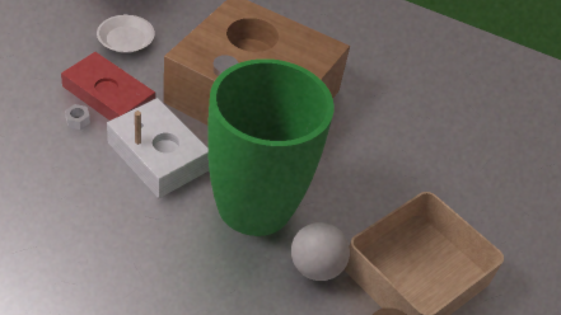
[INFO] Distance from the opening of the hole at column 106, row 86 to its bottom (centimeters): 0.4
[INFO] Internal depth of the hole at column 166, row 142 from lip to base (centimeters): 0.9
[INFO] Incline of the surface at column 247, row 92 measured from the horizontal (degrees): 89
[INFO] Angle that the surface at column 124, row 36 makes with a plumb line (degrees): 90
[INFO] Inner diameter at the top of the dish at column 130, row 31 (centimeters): 5.1
